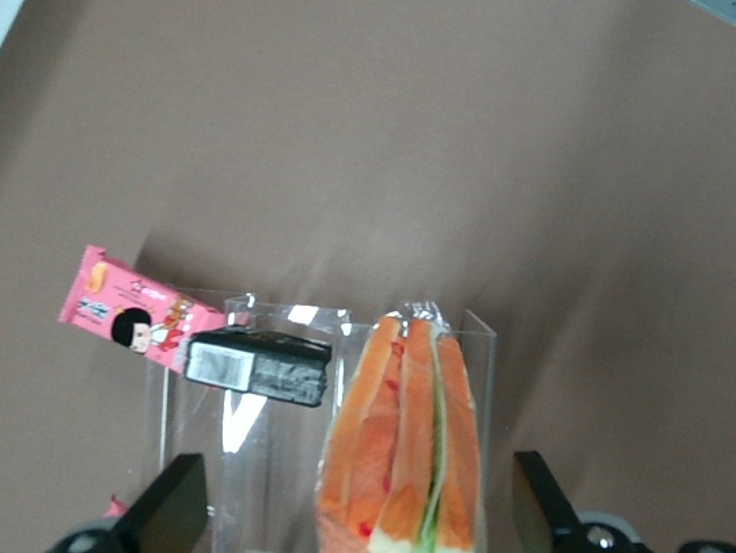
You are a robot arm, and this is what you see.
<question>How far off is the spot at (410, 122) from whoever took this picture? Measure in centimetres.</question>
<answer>Depth: 40.1 centimetres.</answer>
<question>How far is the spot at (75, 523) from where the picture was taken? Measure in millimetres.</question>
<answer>The camera is 442 millimetres from the spot at (75, 523).</answer>
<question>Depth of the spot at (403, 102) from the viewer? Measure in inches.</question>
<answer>Its depth is about 15.8 inches.</answer>
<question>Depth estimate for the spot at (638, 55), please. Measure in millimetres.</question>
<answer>It's roughly 377 millimetres from the lens.</answer>
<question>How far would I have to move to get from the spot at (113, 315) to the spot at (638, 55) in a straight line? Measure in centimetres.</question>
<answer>My estimate is 42.1 centimetres.</answer>
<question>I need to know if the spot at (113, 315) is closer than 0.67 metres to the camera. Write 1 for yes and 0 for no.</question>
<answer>1</answer>
